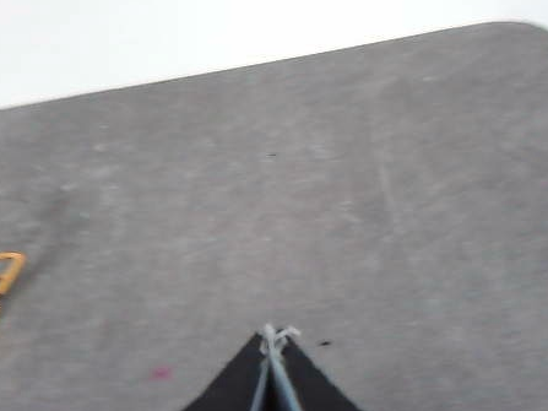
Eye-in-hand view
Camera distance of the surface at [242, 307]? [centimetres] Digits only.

32.3

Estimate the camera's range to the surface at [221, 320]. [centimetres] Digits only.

31.6

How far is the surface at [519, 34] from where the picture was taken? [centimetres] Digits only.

69.0

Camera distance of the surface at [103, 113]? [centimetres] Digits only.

64.9

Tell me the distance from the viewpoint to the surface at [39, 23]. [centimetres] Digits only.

68.2

